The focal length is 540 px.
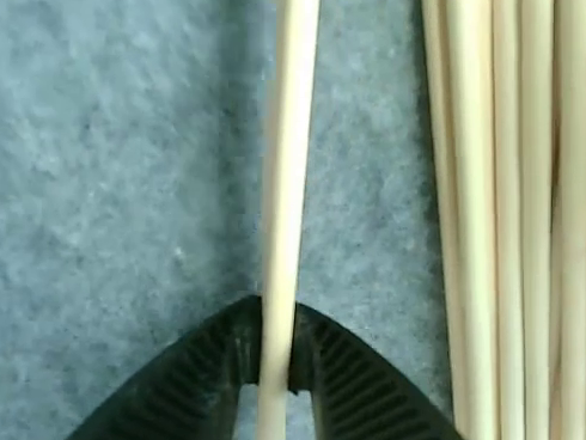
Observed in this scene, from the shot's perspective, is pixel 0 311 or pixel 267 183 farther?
pixel 0 311

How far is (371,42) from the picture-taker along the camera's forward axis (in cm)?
10.8

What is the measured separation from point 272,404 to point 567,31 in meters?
0.098

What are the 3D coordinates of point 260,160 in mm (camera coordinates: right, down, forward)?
(-7, -13, 116)

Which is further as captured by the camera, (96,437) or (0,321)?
(0,321)

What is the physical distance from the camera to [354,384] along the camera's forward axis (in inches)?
3.81

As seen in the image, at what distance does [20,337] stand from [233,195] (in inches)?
2.42

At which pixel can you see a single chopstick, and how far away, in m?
(293, 130), 0.100 m

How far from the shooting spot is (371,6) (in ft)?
0.345

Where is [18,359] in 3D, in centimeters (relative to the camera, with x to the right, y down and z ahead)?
(-6.5, 3.3, 13.1)

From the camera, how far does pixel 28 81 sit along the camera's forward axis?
4.31 inches

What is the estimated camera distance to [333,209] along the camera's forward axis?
0.120 meters

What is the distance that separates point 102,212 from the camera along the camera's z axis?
0.119m

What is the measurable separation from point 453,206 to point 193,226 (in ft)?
0.189

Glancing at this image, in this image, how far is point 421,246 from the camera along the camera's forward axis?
0.123 m

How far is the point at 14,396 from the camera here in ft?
0.443

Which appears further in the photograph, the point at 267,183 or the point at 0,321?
the point at 0,321

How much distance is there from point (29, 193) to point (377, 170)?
7.5 centimetres
